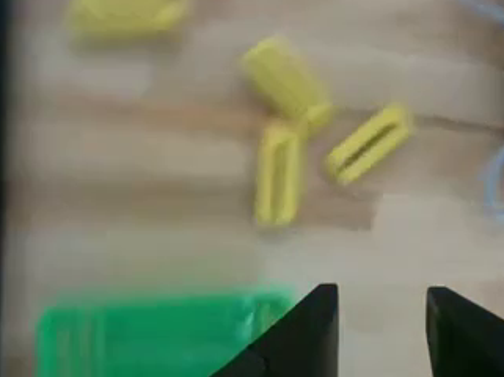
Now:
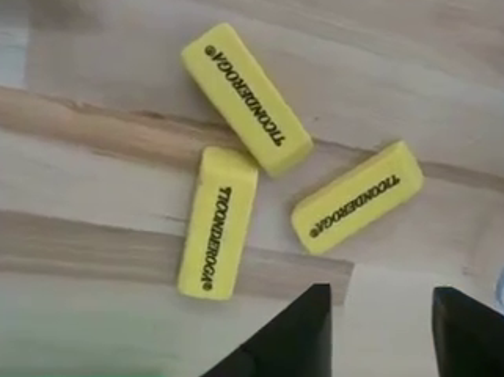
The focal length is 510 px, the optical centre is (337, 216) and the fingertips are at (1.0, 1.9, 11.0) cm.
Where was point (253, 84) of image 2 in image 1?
[287, 73]
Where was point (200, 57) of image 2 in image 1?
[253, 61]
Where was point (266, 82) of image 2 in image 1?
[296, 70]
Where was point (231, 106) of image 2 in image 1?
[276, 89]
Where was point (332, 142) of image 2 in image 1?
[346, 108]
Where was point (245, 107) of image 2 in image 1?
[285, 88]
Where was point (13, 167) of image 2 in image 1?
[141, 149]
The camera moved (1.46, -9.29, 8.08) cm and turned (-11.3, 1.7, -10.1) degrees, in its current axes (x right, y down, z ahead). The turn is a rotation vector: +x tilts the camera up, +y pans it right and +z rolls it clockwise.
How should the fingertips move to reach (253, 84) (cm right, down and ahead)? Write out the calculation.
Match in image 1: (287, 73)
Lens distortion: small
With the camera's turn undone = (287, 73) rotated by (11.3, -1.7, 10.1) degrees = (304, -52)
Parallax in y = -52 - 84 = -136 px
Pixels from centre = -52 - 216 = -268 px
Depth = (focal length * move down - pixels from centre * move ahead) / parallax = (510 * (-9.29) - (-268) * 8.08) / (-136) = (-4737.9 - (-2165.44)) / (-136) = -2572.46 / (-136) = 18.9 cm
Right of the camera = (x - centre x) * depth / focal length = (253 - 337) * 18.9 / 510 = -3.1 cm
Down from the camera = (y - centre y) * depth / focal length = (84 - 216) * 18.9 / 510 = -4.9 cm
Offset = (right, down, depth) - fingertips = (-3.1, -4.9, 18.9) - (1.0, 1.9, 11.0) = (-4.1, -6.8, 7.9) cm
Between the fingers? no
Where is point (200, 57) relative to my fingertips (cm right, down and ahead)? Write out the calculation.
Match in image 1: (253, 61)
Lens distortion: small
With the camera's turn undone = (253, 61) rotated by (11.3, -1.7, 10.1) degrees = (270, -74)
Parallax in y = -74 - 57 = -131 px
Pixels from centre = -74 - 216 = -290 px
Depth = (focal length * move down - pixels from centre * move ahead) / parallax = (510 * (-9.29) - (-290) * 8.08) / (-131) = (-4737.9 - (-2343.2)) / (-131) = -2394.7 / (-131) = 18.3 cm
Right of the camera = (x - centre x) * depth / focal length = (200 - 337) * 18.3 / 510 = -4.9 cm
Down from the camera = (y - centre y) * depth / focal length = (57 - 216) * 18.3 / 510 = -5.7 cm
Offset = (right, down, depth) - fingertips = (-4.9, -5.7, 18.3) - (1.0, 1.9, 11.0) = (-5.9, -7.6, 7.3) cm
Between the fingers? no
